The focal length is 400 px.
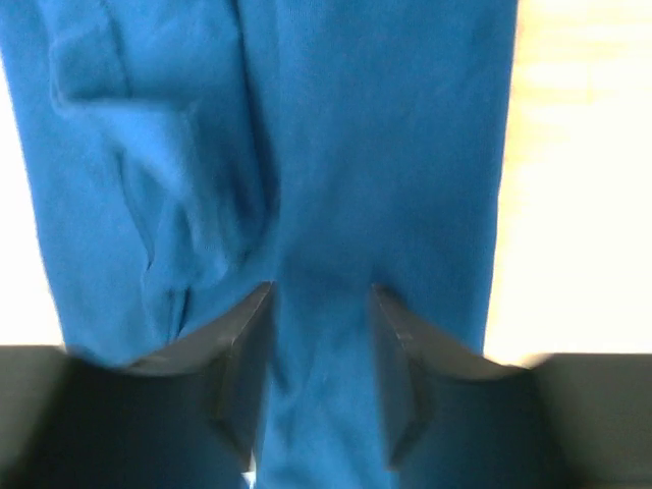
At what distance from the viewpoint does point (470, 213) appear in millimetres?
127

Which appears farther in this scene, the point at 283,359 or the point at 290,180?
the point at 283,359

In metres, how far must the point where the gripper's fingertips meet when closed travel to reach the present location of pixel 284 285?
0.016

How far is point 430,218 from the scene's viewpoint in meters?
0.131

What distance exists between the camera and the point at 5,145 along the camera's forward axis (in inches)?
8.71

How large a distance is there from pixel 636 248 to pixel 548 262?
24mm

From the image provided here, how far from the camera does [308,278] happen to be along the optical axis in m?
0.153

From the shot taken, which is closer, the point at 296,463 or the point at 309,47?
the point at 309,47

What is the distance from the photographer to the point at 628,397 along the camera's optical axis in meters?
0.032

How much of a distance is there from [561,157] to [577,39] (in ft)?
0.107

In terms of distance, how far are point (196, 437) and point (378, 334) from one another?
64mm

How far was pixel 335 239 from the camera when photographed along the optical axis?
144mm

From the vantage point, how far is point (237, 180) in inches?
5.53

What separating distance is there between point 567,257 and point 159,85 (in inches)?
6.04

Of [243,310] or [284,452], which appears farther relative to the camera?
[284,452]

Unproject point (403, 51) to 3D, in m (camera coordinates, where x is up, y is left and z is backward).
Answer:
(0.058, -0.023, -0.118)

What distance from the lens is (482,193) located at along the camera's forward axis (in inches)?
4.91

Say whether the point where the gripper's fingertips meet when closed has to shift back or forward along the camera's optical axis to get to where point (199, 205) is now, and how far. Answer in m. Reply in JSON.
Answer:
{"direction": "back", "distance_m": 0.025}

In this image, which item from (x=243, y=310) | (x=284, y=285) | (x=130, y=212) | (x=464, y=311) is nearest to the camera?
(x=243, y=310)

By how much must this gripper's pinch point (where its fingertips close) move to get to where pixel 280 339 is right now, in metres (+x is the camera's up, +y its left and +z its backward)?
(-0.022, 0.017, -0.018)

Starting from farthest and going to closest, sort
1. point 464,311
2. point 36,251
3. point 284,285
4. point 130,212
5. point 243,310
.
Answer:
1. point 36,251
2. point 130,212
3. point 284,285
4. point 464,311
5. point 243,310

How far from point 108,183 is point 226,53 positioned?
0.291ft

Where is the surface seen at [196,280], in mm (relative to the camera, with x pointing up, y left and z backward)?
(-16, 56, -169)

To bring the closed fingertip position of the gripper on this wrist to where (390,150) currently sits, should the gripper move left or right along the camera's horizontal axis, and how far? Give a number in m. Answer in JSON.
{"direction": "right", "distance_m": 0.023}

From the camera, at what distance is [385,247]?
0.139 m

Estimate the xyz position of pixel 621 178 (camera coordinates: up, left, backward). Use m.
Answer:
(0.019, -0.086, -0.116)

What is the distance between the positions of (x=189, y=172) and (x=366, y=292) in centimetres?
7.4
